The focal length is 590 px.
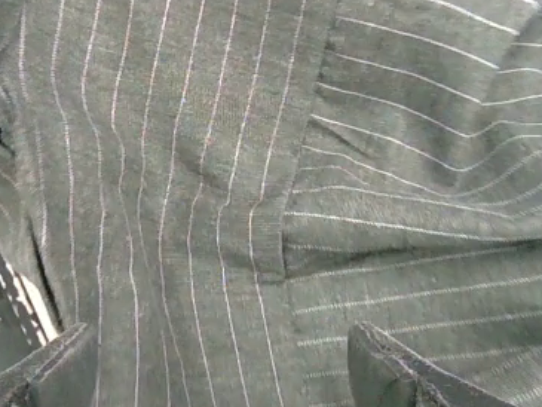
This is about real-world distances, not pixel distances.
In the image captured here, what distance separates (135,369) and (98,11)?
0.390 feet

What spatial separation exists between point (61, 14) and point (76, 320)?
102 mm

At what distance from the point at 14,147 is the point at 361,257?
118mm

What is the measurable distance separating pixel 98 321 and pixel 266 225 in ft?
0.214

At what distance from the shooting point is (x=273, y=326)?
0.199 meters

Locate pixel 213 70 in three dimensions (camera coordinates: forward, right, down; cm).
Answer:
(20.6, -2.0, -4.5)

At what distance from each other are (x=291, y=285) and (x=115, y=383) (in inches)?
2.73

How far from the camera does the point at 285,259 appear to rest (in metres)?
0.201

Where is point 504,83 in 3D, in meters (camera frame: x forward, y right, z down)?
(0.219, 0.083, -0.042)

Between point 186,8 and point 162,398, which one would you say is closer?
point 162,398

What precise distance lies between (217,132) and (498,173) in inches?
3.79

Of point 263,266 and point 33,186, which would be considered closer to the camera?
point 33,186

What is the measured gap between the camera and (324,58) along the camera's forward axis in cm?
20.5

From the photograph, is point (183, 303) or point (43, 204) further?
point (183, 303)

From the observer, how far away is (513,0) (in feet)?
0.664

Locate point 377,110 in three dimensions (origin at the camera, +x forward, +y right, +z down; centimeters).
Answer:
(21.0, 3.7, -3.2)

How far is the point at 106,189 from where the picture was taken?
0.601 feet

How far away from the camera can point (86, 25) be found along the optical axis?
7.76 inches

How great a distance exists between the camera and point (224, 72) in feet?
0.678

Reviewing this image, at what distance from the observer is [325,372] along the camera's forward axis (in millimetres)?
196

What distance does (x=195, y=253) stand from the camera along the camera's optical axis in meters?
0.203
